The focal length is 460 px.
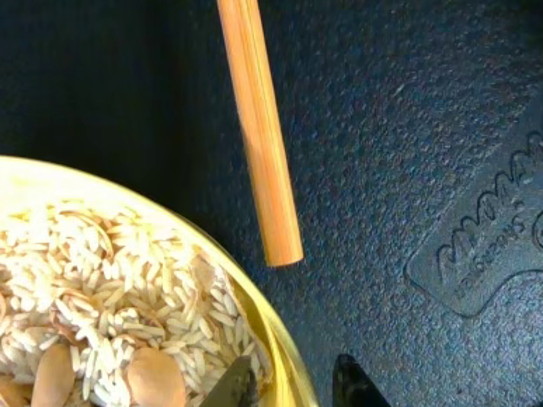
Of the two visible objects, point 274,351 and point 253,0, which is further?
point 274,351

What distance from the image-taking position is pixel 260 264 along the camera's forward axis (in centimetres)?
12.7

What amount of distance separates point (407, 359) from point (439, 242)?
1.43 inches

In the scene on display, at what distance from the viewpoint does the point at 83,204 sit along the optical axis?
0.115 m

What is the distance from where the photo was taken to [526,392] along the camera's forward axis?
0.129m

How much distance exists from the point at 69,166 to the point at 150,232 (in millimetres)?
31

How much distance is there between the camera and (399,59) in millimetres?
117

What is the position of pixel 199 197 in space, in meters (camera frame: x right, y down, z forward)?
(-0.019, -0.002, 0.125)

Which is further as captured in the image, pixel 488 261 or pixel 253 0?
pixel 488 261

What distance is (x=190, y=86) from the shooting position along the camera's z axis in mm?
121

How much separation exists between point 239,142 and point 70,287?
5.6 centimetres

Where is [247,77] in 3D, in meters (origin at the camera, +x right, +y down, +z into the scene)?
(-0.004, -0.024, 0.090)

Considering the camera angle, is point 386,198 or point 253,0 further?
point 386,198

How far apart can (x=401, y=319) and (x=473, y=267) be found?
0.025m

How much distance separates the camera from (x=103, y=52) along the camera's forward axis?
0.396 feet

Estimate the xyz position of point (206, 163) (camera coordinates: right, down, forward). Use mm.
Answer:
(-17, -11, 124)

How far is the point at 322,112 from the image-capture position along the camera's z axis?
0.120 m

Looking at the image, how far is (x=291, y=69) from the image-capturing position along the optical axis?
0.119 metres

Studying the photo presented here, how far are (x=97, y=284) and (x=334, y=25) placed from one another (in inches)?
3.49

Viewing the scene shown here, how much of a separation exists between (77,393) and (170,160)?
2.47 inches

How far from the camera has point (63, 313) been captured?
0.115 m
